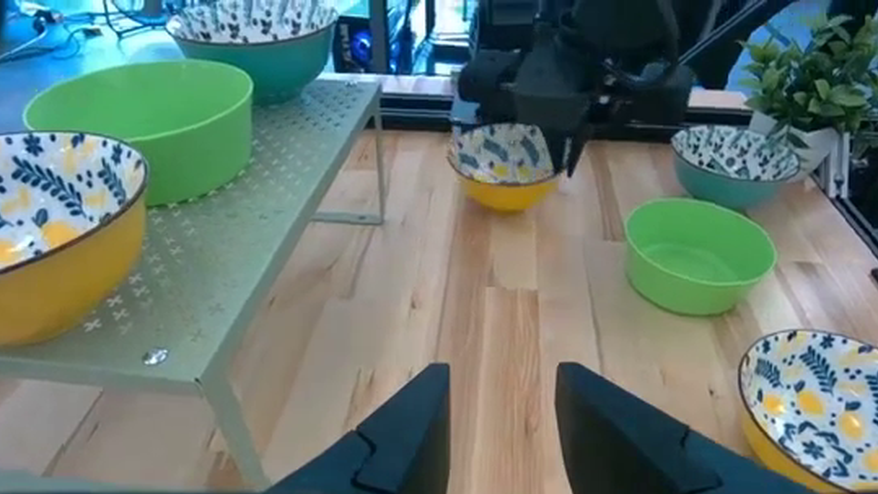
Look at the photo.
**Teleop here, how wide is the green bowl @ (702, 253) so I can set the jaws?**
Just about 0.115 m.

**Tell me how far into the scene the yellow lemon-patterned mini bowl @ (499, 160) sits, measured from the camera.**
The yellow lemon-patterned mini bowl @ (499, 160) sits about 0.546 m away.

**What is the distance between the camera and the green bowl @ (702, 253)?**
Roughly 0.476 m.

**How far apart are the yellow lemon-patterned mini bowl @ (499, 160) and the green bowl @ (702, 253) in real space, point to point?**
The distance is about 0.218 m.

